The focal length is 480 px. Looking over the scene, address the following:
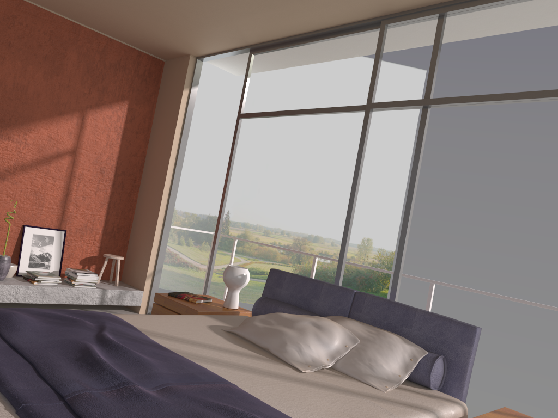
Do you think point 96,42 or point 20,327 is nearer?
point 20,327

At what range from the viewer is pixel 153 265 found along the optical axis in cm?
575

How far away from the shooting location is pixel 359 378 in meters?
2.51

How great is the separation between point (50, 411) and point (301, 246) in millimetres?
21568

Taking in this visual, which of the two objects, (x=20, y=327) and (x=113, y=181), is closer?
(x=20, y=327)

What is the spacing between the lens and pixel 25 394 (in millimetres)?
1555

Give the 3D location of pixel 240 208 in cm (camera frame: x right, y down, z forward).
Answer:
(-181, -4, 2273)

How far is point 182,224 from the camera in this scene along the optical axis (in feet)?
73.7

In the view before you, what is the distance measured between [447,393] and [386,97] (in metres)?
22.3

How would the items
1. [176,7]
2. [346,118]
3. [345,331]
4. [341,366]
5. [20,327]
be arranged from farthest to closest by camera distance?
[346,118]
[176,7]
[345,331]
[341,366]
[20,327]

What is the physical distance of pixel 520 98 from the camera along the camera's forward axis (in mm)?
3103

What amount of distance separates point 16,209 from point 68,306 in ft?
3.95

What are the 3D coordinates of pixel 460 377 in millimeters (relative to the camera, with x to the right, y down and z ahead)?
(987, 919, 2632)

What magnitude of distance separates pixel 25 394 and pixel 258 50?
429 centimetres

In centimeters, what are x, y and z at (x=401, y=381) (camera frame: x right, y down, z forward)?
(64, 90, 252)

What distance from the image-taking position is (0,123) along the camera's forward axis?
500cm

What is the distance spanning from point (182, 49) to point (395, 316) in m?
4.15

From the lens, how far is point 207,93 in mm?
22739

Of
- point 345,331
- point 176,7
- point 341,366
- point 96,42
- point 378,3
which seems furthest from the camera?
point 96,42

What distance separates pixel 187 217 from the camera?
73.7ft

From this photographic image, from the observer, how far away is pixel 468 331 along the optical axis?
2681 mm

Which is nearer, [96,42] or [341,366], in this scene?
[341,366]

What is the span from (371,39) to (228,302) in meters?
2.71
